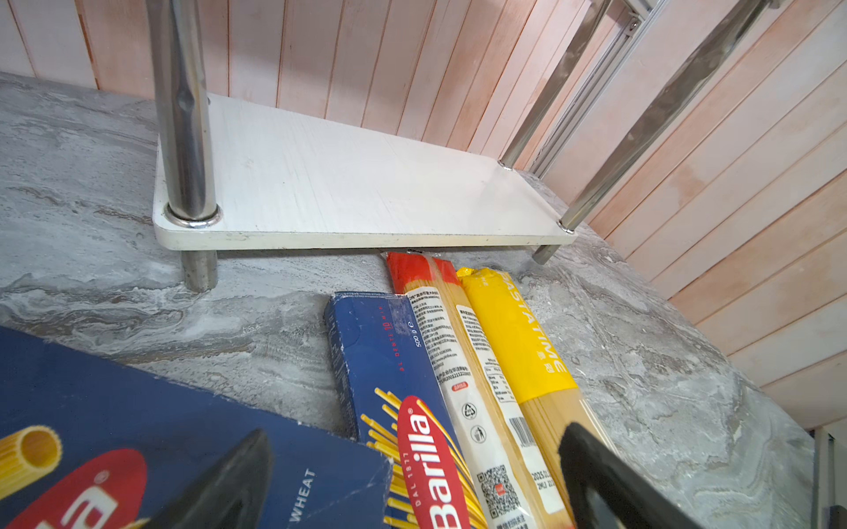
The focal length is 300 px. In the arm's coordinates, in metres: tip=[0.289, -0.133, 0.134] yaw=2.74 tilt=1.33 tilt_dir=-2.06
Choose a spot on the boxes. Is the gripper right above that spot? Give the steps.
Boxes: at (381, 348)
Going straight down, the gripper lands at: (368, 494)
Offset right in the picture ≈ 0.008 m
Offset up in the picture ≈ 0.091 m
Picture right, in the arm's axes = (cos(yaw), sin(yaw)) = (cos(2.74), sin(2.74)) = (-0.920, 0.391)
Picture up, in the arm's axes = (-sin(yaw), cos(yaw)) = (-0.391, -0.920)
Move = offset right × picture right + offset up × picture up = 0.008 × (-0.920, 0.391) + 0.091 × (-0.391, -0.920) = (-0.043, -0.081) m
Goal = tip + move = (0.289, -0.133) + (-0.043, -0.081) = (0.246, -0.214) m
Length of the move = √((-0.043)² + (-0.081)²) = 0.092 m
Lined up (within 0.02 m)? 0.092 ≥ 0.02, so no
